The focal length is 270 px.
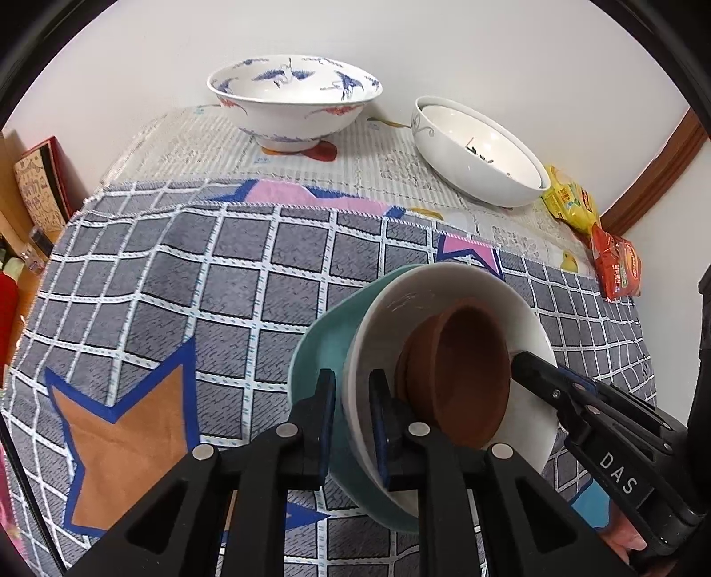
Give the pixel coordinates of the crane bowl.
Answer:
[296, 102]

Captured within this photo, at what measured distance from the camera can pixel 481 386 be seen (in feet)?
0.391

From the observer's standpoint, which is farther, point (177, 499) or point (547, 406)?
point (547, 406)

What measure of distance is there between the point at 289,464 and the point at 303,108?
232 millimetres

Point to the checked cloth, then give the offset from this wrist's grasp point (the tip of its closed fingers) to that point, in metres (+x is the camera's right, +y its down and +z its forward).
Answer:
(186, 283), offset (-0.110, -0.051, 0.028)

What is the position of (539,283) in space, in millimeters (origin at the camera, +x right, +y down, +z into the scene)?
(209, -28, 250)

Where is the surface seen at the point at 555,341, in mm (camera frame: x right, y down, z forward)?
(212, 34, 224)

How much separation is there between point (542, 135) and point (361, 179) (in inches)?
14.98

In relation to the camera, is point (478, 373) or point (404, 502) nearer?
point (404, 502)

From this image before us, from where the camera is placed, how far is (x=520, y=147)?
11.54 inches

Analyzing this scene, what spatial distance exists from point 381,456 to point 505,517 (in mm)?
41

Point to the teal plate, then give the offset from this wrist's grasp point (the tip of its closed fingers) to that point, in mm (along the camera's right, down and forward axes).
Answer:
[324, 346], offset (-12, -18, -9)

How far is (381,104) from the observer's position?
0.312m

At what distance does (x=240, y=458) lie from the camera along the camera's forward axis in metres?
0.065

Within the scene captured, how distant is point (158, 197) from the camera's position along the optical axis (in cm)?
18.6

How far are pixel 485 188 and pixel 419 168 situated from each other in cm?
8.8

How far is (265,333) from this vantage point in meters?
0.166

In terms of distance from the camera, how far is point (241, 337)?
6.33 inches

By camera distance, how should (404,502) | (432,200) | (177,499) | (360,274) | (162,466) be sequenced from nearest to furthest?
(177,499), (404,502), (162,466), (360,274), (432,200)

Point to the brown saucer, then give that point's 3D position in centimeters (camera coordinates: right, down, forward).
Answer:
(467, 373), at (5.7, 3.2, 12.2)

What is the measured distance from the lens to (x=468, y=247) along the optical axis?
9.24 inches
